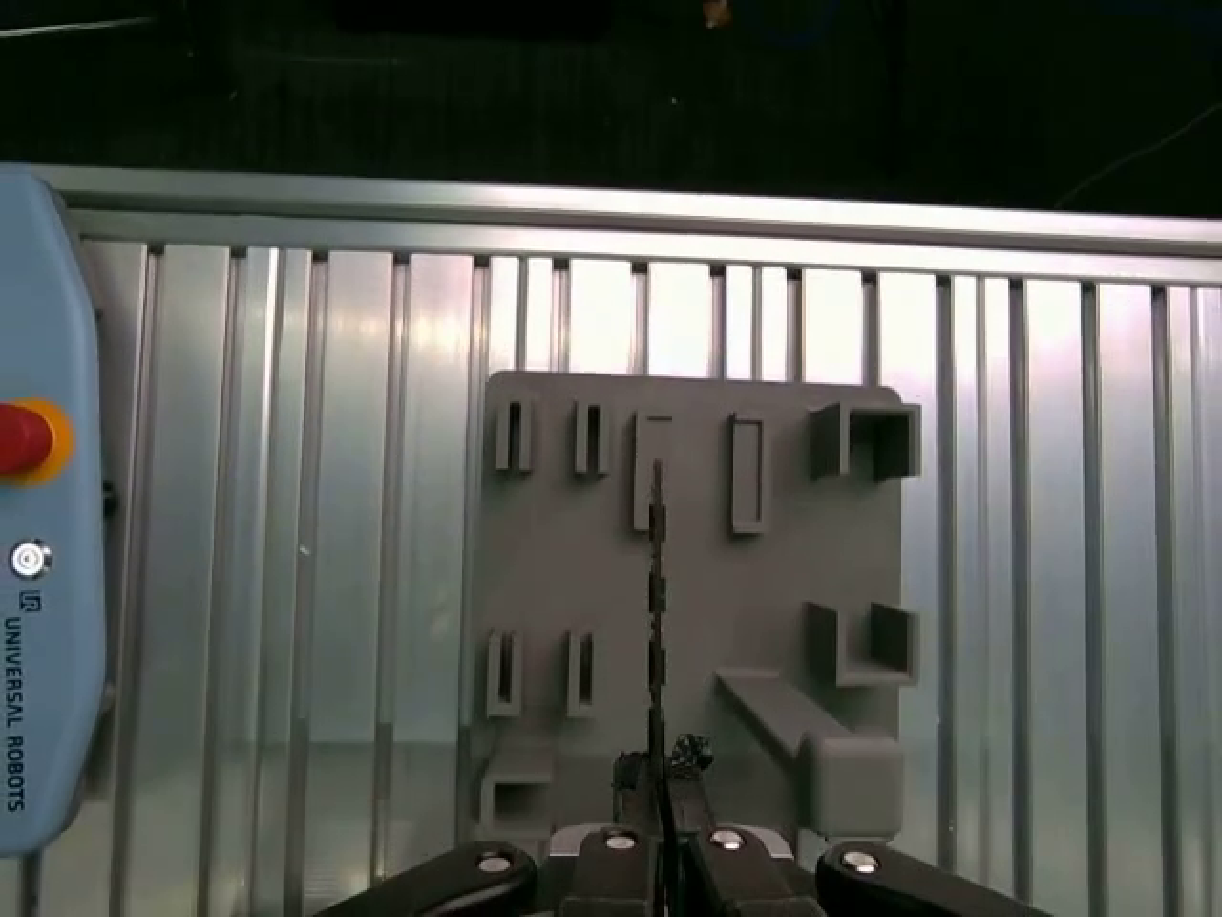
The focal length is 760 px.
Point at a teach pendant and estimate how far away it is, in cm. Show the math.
Pixel: (37, 287)
Edges: (53, 193), (53, 839)
Span in the image = 839 − 193 = 646 px
Physical span ≈ 27.7 cm
Distance = focal length × physical span / span in the image = 760 × 27.7 / 646 = 32.6 cm
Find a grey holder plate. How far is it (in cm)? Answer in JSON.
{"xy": [573, 554], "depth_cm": 36.5}
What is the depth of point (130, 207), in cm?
37.1
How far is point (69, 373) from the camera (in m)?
0.32
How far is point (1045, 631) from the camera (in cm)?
38.3
